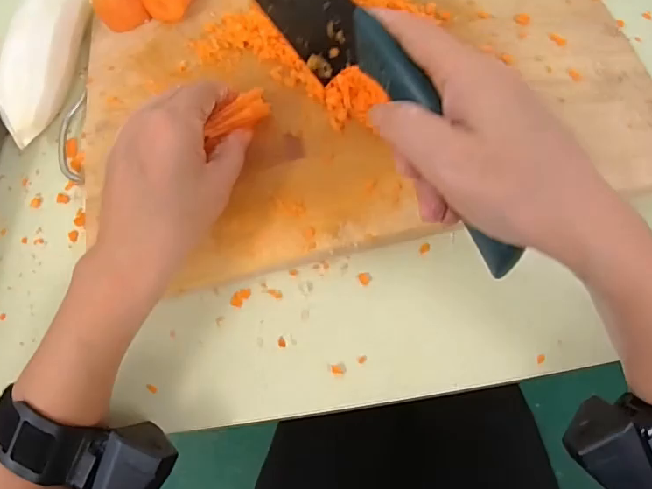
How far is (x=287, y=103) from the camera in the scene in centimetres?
32.3

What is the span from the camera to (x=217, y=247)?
0.30 meters

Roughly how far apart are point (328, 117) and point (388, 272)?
0.10m

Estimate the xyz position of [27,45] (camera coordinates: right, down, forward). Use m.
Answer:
(-0.221, -0.165, 0.350)

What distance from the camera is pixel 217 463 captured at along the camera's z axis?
952 millimetres

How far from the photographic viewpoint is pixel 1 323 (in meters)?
0.32

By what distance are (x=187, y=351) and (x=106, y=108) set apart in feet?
0.61

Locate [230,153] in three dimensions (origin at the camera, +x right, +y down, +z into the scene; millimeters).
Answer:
(-51, -51, 290)

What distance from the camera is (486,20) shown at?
330 mm

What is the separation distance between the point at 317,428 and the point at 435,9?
40.6cm

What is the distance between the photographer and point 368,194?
295 millimetres

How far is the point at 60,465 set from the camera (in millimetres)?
230

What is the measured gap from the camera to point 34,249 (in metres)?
0.34

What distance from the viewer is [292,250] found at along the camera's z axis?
291 millimetres

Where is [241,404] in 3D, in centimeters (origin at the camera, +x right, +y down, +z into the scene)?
(-4.5, 8.6, 27.9)
